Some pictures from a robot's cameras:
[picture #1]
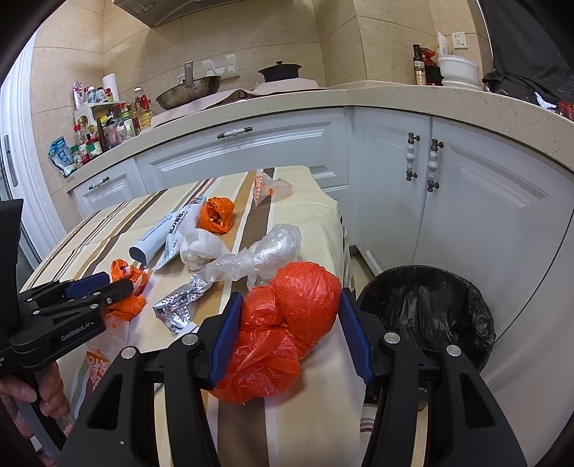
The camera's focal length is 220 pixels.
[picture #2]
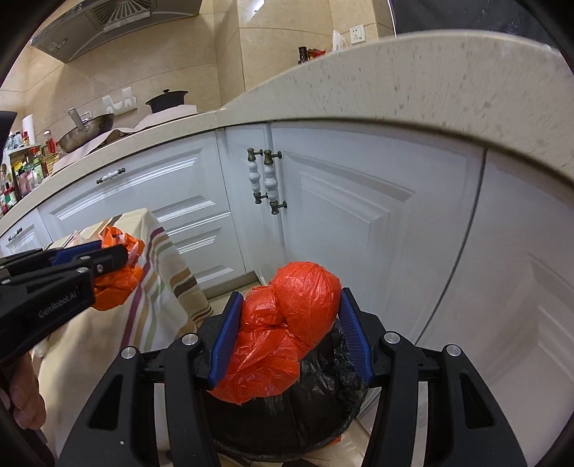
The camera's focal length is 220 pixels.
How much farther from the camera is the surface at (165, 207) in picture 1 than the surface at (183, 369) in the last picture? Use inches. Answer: 13.2 inches
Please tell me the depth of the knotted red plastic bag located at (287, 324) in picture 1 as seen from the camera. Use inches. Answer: Approx. 4.1 inches
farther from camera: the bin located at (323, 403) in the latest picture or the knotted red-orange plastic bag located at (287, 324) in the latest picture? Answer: The bin
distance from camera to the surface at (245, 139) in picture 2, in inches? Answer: Approx. 18.9 inches
